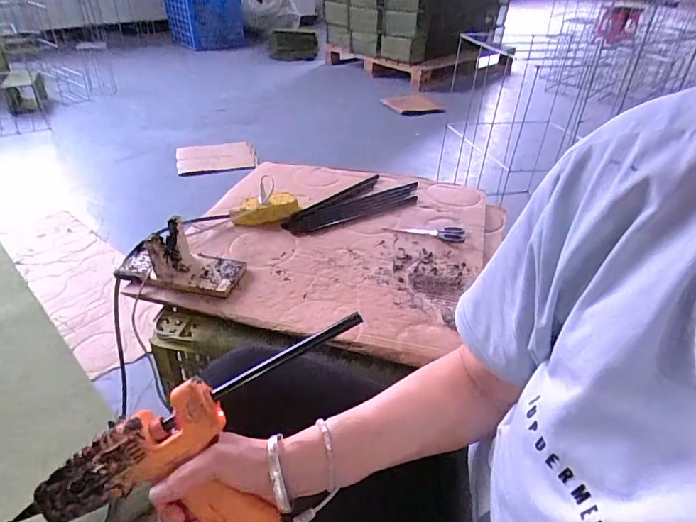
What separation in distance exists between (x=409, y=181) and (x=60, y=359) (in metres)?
0.89

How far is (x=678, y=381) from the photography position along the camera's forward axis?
228 mm

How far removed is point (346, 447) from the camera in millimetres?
405

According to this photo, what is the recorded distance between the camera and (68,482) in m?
0.36

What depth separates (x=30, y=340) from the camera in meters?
1.05

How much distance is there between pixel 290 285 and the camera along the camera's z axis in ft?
2.42

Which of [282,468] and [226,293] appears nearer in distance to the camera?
[282,468]

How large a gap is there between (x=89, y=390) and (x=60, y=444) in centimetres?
12.6

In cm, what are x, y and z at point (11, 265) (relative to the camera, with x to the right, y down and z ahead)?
(-94.6, 1.3, 126.1)

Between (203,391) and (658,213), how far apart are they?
352mm

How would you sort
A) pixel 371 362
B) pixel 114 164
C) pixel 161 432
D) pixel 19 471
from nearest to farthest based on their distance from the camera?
pixel 161 432 → pixel 371 362 → pixel 19 471 → pixel 114 164

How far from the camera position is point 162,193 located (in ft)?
5.99

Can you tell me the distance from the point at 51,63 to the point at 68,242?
60.35 inches

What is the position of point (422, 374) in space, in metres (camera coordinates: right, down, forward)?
(0.073, 0.113, 0.445)

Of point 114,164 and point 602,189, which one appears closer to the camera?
point 602,189

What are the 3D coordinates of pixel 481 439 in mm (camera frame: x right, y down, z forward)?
(129, 172, 434)

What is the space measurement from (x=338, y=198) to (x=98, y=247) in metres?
0.81

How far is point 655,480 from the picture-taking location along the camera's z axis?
9.15 inches

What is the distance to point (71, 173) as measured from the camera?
1.75 metres

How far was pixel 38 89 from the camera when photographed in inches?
88.58

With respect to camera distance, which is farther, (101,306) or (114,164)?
(114,164)

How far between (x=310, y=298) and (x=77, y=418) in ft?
1.84

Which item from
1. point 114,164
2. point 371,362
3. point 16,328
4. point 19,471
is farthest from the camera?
point 114,164
